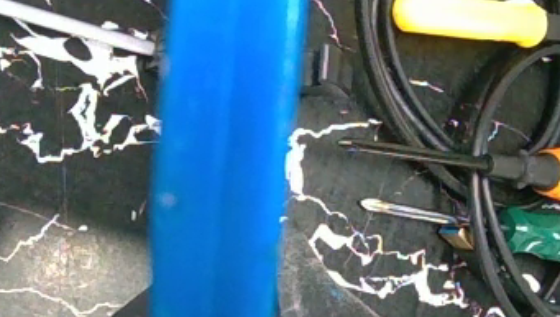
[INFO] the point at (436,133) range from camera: 30 centimeters.
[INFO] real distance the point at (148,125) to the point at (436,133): 13 centimeters.
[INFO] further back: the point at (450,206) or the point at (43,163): The point at (450,206).
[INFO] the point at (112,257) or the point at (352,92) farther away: The point at (352,92).
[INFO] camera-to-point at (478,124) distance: 31 centimeters.
